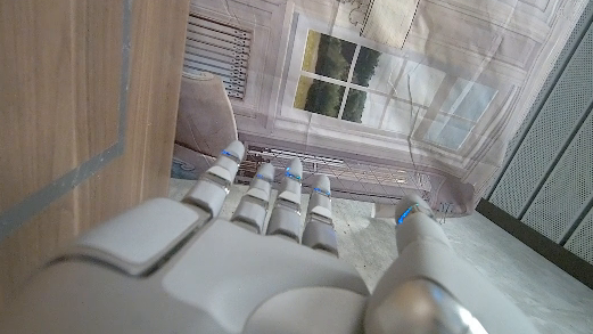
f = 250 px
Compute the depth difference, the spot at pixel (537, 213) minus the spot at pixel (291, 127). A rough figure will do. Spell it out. Twenty-one inches.
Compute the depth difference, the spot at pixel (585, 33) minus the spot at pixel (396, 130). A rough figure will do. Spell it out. Seventeen inches.
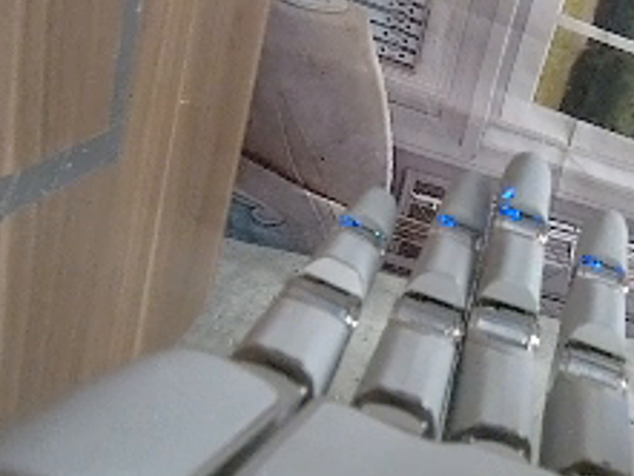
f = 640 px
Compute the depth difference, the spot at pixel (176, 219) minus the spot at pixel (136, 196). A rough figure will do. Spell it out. Three inches.
